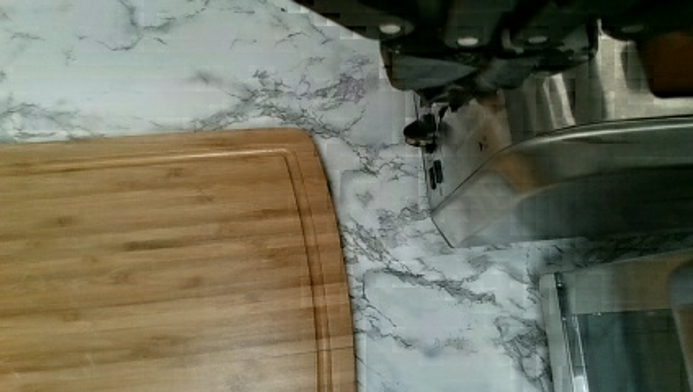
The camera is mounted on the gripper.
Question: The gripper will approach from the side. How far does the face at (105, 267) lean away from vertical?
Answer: 90 deg.

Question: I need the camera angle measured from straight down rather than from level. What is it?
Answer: 16 deg.

